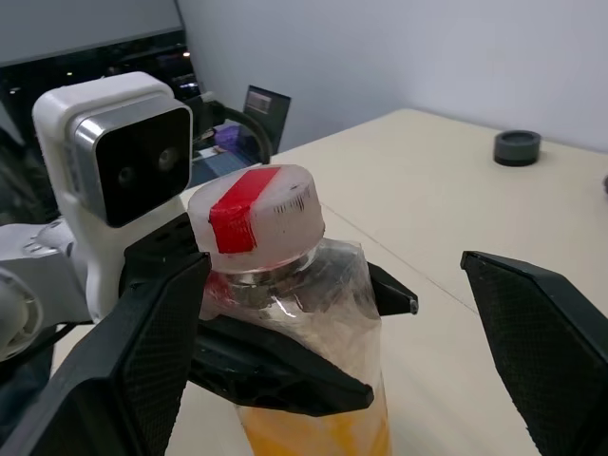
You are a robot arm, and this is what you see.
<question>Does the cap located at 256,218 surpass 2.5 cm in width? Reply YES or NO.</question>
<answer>YES</answer>
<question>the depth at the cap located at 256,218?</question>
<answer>approx. 10.5 cm</answer>
